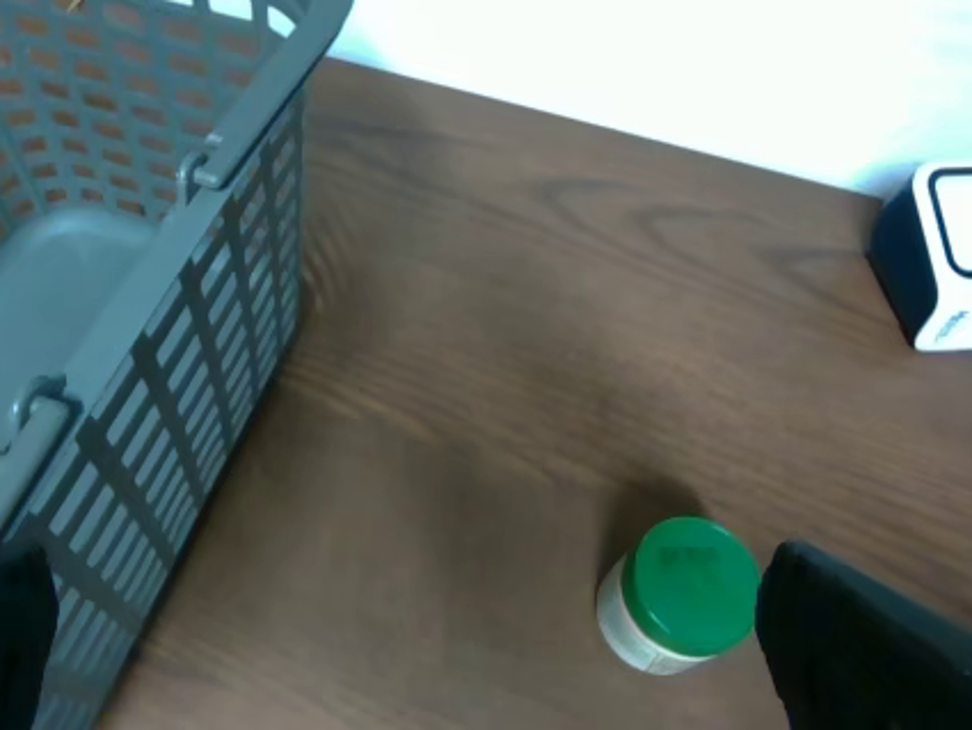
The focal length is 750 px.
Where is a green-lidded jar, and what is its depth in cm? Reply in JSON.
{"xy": [678, 591], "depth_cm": 37.4}
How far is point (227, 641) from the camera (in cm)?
43.3
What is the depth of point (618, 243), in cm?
60.3
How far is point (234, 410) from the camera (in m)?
0.429
